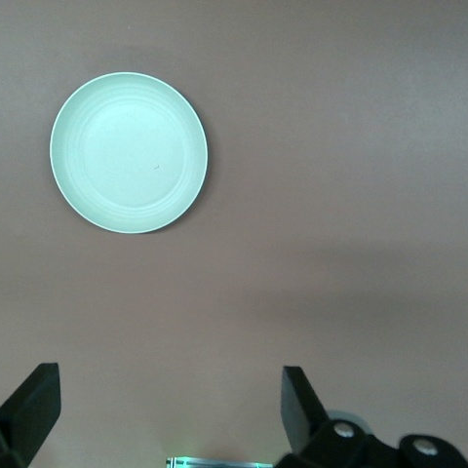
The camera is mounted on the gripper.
13 centimetres of clearance, enough for the pale green plate? nope
